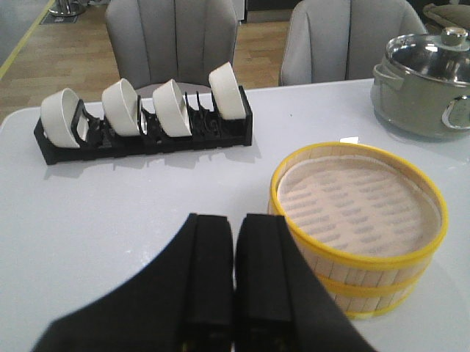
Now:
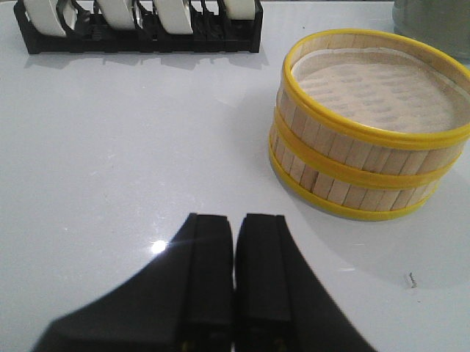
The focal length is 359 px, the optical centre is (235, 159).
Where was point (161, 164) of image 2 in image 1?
hidden
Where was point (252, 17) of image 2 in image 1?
[244, 118]
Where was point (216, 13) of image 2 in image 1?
[211, 110]
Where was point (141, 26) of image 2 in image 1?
[145, 131]
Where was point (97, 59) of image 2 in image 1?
[108, 165]
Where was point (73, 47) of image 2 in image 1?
[85, 155]
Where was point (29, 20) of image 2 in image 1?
[46, 137]
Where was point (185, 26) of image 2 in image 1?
[184, 130]
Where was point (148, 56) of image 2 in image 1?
[153, 157]
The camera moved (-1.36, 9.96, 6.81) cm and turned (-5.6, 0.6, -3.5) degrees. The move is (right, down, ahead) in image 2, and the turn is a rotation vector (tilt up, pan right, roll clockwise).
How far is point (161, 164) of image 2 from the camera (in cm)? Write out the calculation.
Match in image 1: hidden, so can't triangulate
Depth ≈ 45.7 cm
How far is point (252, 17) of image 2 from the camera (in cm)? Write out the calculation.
Match in image 1: (244, 118)
Lens distortion: small
Corrected for the turn = (244, 118) rotated by (5.6, -0.6, 3.5) degrees = (244, 82)
Disparity in y = 82 − 17 = 65 px
Pixels from centre = 82 − 159 = -77 px
Depth = (focal length × move down − pixels from centre × move ahead) ÷ disparity = (359 × 9.96 − (-77) × 6.81) ÷ 65 = (3575.64 − (-524.37)) ÷ 65 = 4100.01 ÷ 65 = 63.1 cm
